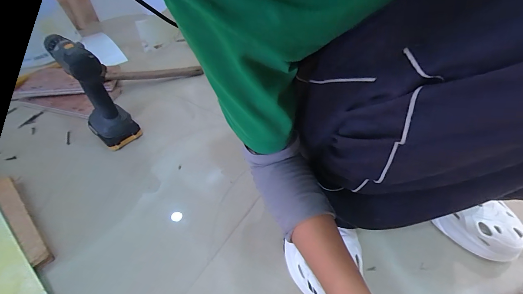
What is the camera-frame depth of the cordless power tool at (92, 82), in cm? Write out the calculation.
Opposite edges: (56, 34), (122, 147)
True size across the line of sight ~ 27.5 cm
Size in pixels = sqrt((122 - 56)**2 + (147 - 34)**2) = 131 px
Focal length ~ 270 px
Distance = focal length * true size / size in pixels = 270 * 27.5 / 131 = 56.7 cm
